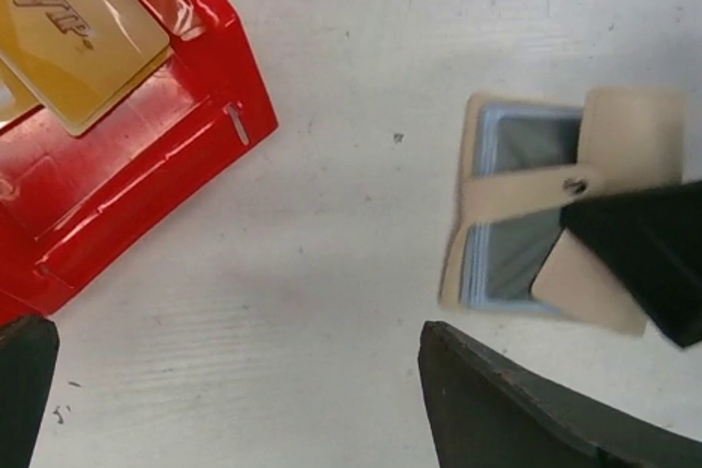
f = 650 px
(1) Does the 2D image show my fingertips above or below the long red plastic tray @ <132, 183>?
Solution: In the 2D image, the fingertips are below the long red plastic tray @ <132, 183>.
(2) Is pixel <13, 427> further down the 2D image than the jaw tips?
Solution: Yes.
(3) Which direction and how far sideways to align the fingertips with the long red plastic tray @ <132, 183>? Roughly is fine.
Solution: Approximately 42 mm left.
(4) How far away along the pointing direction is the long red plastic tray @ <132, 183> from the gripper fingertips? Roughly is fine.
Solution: 93 mm along the approach axis.
